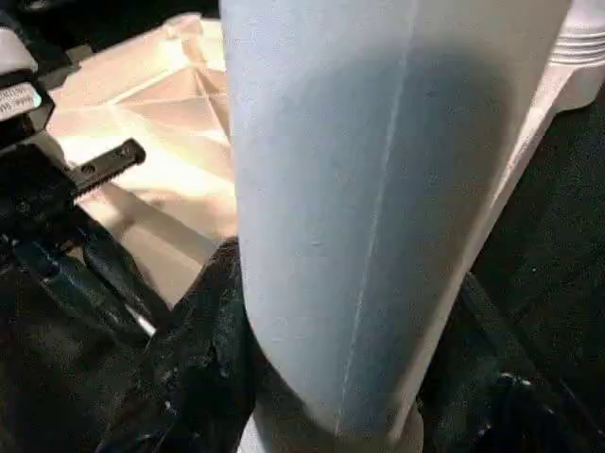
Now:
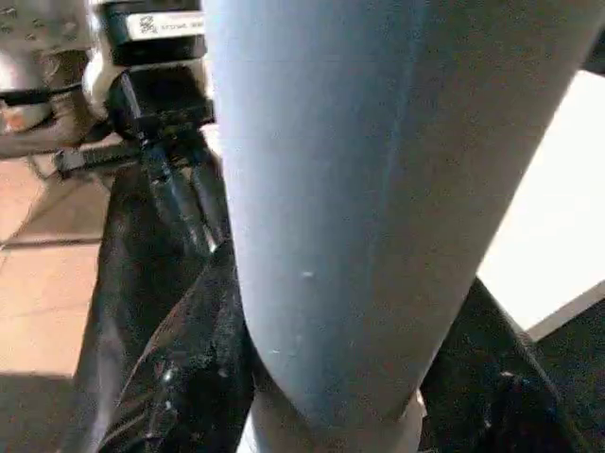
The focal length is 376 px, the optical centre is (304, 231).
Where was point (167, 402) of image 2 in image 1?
on the gripper
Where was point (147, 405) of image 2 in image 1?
on the gripper
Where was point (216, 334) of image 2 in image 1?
on the gripper
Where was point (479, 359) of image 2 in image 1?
on the gripper
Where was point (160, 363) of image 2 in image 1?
on the gripper
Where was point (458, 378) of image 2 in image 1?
on the gripper
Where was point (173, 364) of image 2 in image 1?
on the gripper
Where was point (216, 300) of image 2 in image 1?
on the gripper
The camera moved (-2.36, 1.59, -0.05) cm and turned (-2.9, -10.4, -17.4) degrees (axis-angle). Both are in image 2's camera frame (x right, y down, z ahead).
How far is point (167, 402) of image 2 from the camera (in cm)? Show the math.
Same point in image 1: it moves with the camera, so can't triangulate
Depth ≈ 5.5 cm
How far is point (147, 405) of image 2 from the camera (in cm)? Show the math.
Same point in image 1: it moves with the camera, so can't triangulate
Depth ≈ 5.5 cm
